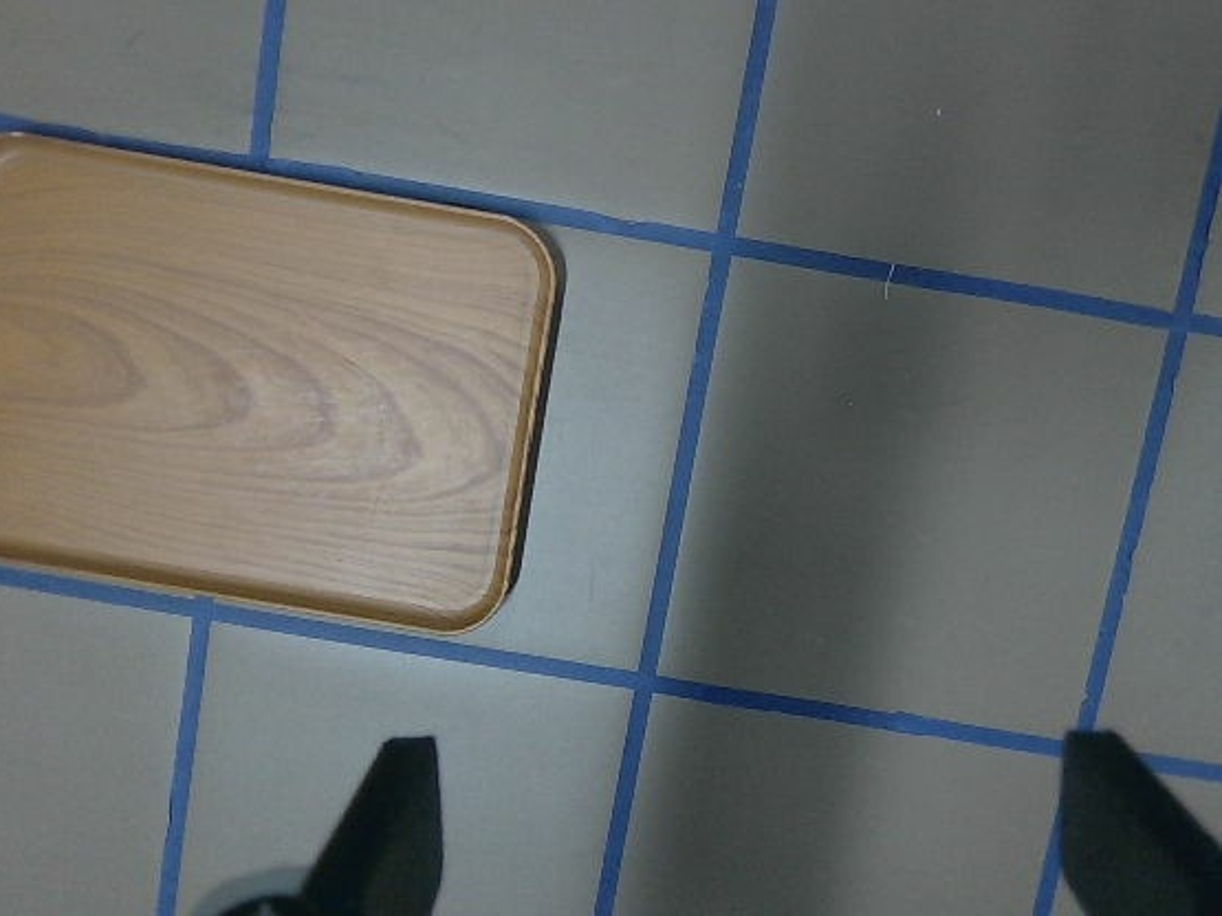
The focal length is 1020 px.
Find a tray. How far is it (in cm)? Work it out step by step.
Position in the image: (241, 386)
Endpoints: (202, 590), (269, 180)
Apparent size = √((269 - 202)² + (590 - 180)²) = 415 px
True size ≈ 22.1 cm
Depth = focal length × true size / apparent size = 1020 × 22.1 / 415 = 54.3 cm
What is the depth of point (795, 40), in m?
0.52
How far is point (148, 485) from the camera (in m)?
0.54
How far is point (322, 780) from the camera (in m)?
0.56
